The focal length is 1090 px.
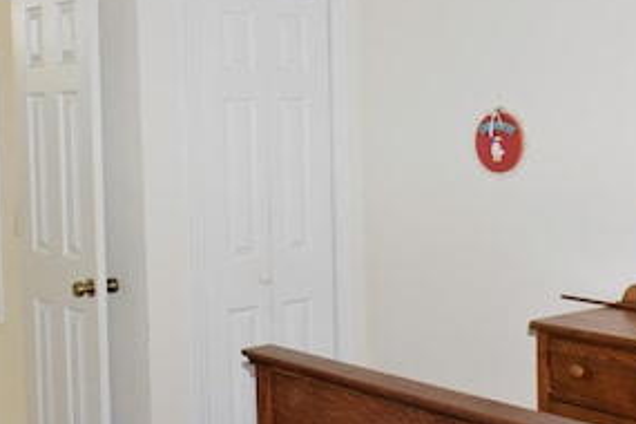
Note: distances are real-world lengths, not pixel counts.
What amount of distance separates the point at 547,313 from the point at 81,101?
5.83 ft

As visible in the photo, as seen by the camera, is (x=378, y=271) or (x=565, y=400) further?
(x=378, y=271)

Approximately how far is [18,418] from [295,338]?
1395mm

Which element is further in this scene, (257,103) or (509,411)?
(257,103)

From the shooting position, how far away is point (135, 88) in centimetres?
387

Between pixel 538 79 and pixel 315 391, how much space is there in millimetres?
1524

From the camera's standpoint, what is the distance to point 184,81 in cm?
397

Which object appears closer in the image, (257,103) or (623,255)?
(623,255)

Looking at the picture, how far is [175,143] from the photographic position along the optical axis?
13.0ft

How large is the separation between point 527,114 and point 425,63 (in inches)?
22.6

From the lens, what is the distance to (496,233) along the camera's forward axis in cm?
392

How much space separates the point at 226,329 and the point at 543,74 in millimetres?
1514

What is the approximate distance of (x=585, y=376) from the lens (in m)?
3.14

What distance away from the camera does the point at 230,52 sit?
4.12 meters

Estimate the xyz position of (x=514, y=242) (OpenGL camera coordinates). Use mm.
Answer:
(691, -105, -3853)

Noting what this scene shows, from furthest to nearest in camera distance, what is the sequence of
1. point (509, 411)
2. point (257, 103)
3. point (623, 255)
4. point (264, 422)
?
point (257, 103)
point (623, 255)
point (264, 422)
point (509, 411)

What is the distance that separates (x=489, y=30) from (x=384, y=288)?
3.83 ft

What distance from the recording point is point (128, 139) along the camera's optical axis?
394cm

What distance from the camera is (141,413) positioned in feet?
13.0

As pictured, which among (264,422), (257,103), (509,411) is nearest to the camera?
(509,411)

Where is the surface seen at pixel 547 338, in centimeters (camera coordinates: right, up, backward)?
(68, -37, -325)

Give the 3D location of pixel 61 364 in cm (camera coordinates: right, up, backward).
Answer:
(-95, -57, -407)

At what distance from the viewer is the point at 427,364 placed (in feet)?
13.9
